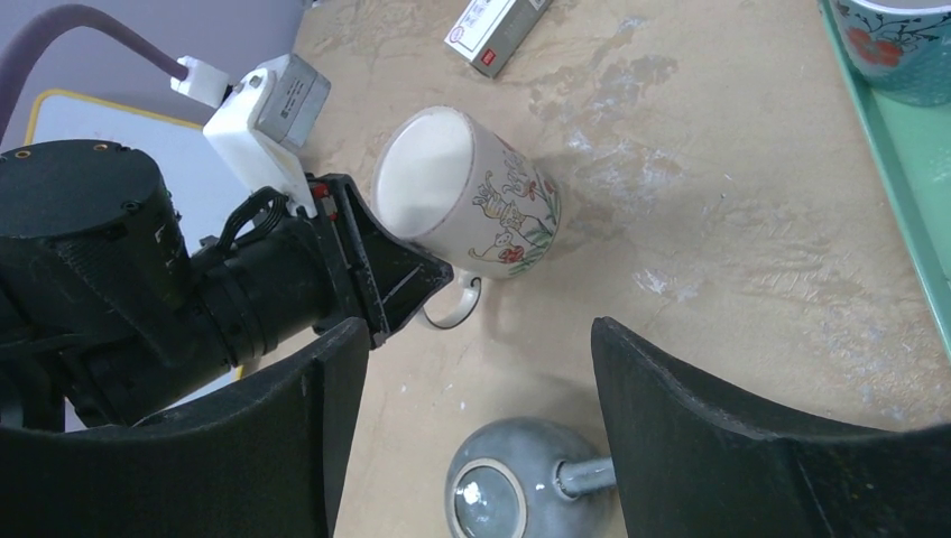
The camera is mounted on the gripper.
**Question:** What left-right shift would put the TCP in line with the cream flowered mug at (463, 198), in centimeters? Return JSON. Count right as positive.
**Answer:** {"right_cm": -1.1}

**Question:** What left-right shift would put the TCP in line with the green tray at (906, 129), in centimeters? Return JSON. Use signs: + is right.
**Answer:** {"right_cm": 22.9}

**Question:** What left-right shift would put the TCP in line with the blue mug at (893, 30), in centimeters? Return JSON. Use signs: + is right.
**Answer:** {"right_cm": 16.8}

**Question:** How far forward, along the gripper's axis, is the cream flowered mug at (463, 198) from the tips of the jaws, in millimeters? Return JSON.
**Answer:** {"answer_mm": 147}

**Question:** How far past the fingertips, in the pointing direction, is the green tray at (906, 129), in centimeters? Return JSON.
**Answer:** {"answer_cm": 14.3}

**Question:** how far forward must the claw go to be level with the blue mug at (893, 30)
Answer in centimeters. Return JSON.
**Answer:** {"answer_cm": 11.9}

